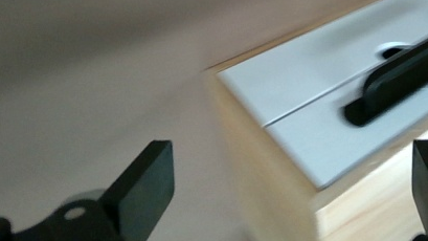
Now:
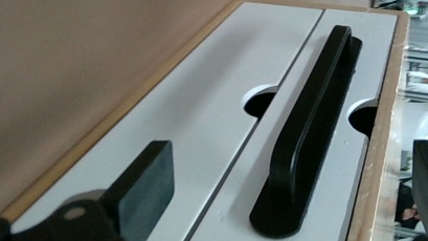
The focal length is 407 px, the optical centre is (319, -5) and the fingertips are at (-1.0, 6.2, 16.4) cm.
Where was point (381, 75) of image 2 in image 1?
out of view
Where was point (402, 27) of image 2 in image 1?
out of view
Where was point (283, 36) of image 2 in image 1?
out of view
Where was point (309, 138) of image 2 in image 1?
[396, 82]
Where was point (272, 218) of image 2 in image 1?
[353, 114]
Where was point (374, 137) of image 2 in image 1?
out of view
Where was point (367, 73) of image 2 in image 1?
out of view
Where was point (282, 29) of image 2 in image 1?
out of view
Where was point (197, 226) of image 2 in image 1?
[313, 101]
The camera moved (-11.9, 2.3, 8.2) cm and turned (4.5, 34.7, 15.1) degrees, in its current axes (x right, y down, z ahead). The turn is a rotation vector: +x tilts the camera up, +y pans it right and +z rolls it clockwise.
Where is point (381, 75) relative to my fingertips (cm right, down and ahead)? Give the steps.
In image 1: out of view, so can't triangulate
Estimated depth: about 33.6 cm
Right of the camera = (x - centre x) * depth / focal length = (381 - 319) * 33.6 / 407 = 5.1 cm
Down from the camera = (y - centre y) * depth / focal length = (75 - (-5)) * 33.6 / 407 = 6.6 cm
Offset = (right, down, depth) - fingertips = (5.1, 6.6, 33.6) - (-1.0, 6.2, 16.4) = (6.1, 0.4, 17.2) cm
Between the fingers? no
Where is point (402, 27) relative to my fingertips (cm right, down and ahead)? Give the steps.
In image 1: out of view, so can't triangulate
Estimated depth: about 40.7 cm
Right of the camera = (x - centre x) * depth / focal length = (402 - 319) * 40.7 / 407 = 8.3 cm
Down from the camera = (y - centre y) * depth / focal length = (27 - (-5)) * 40.7 / 407 = 3.2 cm
Offset = (right, down, depth) - fingertips = (8.3, 3.2, 40.7) - (-1.0, 6.2, 16.4) = (9.3, -3.0, 24.3) cm
Between the fingers? no
